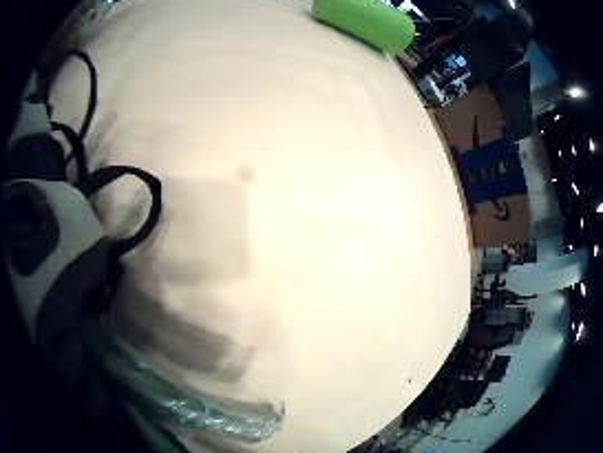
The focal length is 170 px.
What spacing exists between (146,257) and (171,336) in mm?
13

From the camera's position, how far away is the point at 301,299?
31mm

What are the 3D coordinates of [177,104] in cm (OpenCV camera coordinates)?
(-2.4, -2.4, 2.3)

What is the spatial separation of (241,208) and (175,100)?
0.03m

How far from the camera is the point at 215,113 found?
0.089ft

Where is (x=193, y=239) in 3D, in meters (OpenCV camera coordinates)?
(-0.017, 0.002, 0.024)

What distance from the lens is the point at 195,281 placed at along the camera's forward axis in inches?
0.90

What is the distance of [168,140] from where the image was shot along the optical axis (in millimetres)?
23

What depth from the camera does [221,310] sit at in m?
0.02

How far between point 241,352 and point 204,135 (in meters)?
0.04

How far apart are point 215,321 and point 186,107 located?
40 mm

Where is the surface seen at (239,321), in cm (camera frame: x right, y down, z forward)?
(-1.0, 1.6, 2.5)

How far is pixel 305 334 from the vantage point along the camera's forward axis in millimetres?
30

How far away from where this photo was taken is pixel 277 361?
0.03 m

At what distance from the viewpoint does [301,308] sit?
0.100 feet

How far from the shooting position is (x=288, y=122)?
35mm
